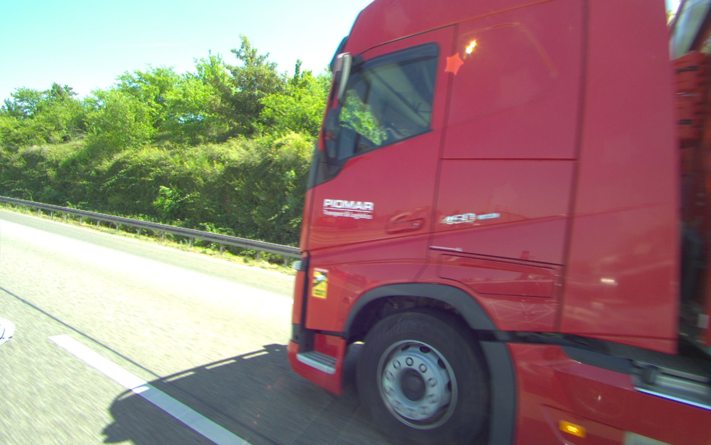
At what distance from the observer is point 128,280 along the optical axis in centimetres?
727

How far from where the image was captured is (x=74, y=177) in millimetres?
27609

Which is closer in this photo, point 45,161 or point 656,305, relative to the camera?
point 656,305

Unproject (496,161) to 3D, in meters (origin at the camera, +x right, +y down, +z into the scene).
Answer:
(0.89, -0.44, 2.35)

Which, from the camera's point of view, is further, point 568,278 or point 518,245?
point 518,245

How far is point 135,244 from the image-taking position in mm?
14074

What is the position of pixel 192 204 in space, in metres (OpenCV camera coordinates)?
(-8.81, -1.42, 19.48)

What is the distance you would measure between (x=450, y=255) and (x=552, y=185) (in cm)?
74

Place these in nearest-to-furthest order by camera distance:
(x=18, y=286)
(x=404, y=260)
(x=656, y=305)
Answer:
(x=656, y=305) → (x=404, y=260) → (x=18, y=286)

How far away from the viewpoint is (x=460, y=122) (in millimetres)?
2530

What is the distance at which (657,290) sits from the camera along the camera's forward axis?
190cm

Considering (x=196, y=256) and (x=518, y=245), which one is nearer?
(x=518, y=245)

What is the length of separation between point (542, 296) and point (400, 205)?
1.11 metres

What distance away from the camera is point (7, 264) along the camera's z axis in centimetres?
739

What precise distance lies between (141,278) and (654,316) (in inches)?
332

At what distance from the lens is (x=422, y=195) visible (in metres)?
2.60

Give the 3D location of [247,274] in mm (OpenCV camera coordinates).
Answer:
(-3010, 1120, 10046)

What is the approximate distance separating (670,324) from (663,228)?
0.48 meters

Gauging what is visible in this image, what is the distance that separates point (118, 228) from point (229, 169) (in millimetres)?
6178

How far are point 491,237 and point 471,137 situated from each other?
0.65 meters

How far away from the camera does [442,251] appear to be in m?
2.52

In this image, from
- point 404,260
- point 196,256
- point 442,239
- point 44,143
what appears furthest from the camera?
point 44,143

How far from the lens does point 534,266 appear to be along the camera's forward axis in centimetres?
220
